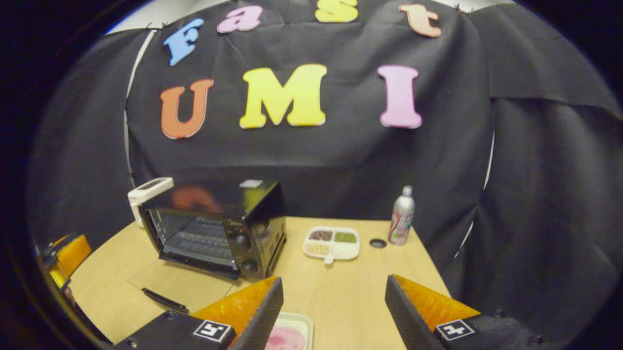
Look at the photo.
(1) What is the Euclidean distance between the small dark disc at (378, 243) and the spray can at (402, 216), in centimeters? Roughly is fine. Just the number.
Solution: 12
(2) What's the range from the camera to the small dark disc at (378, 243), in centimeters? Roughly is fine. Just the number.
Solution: 59
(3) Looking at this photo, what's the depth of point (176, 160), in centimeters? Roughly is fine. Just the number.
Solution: 87
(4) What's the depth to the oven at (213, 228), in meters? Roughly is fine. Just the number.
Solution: 0.59
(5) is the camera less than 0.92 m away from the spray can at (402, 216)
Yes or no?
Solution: Yes
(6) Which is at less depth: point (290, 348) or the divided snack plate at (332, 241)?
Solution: point (290, 348)
